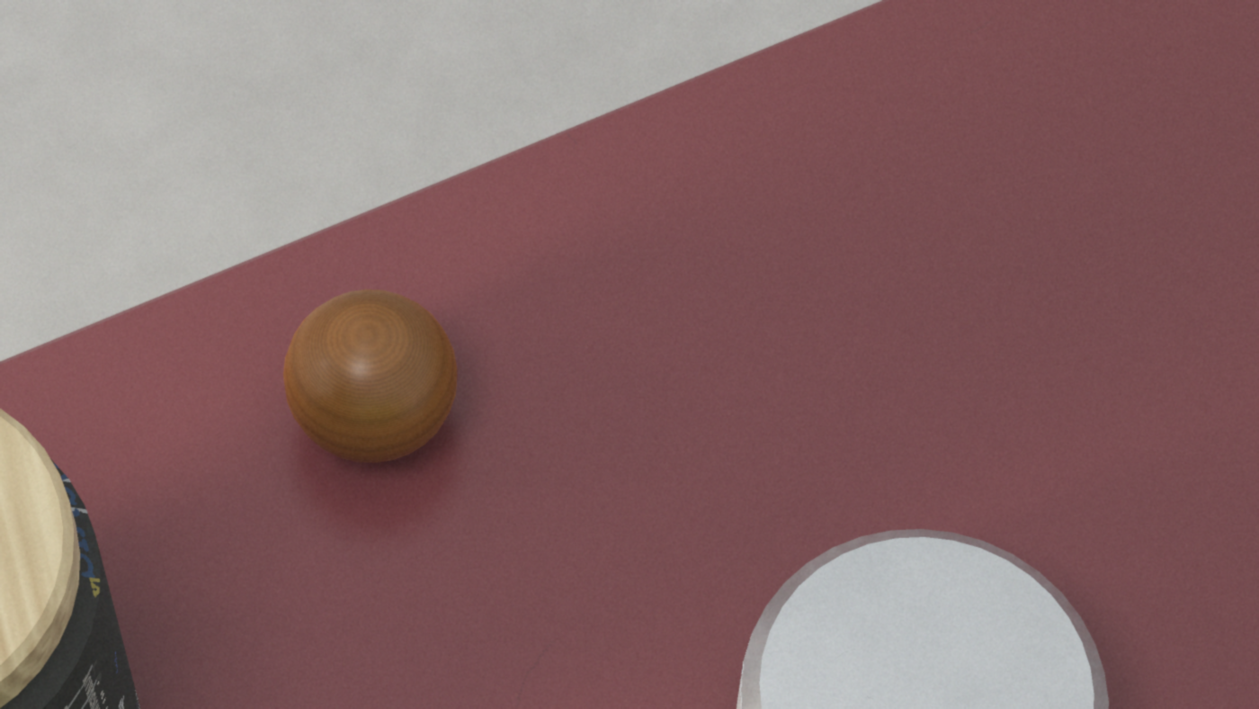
<question>Please estimate how far the surface at 1012,630 lies from the ball at 370,376. Report lengths in cm. A rough figure will do.</question>
<answer>16 cm</answer>
<question>Please estimate how far the surface at 1075,459 lies from the surface at 74,552. Report lengths in cm. A rough figure will do.</question>
<answer>27 cm</answer>
<question>Please estimate how far the surface at 885,596 lies from the surface at 955,656. Report lengths in cm. A rough figure will do.</question>
<answer>2 cm</answer>
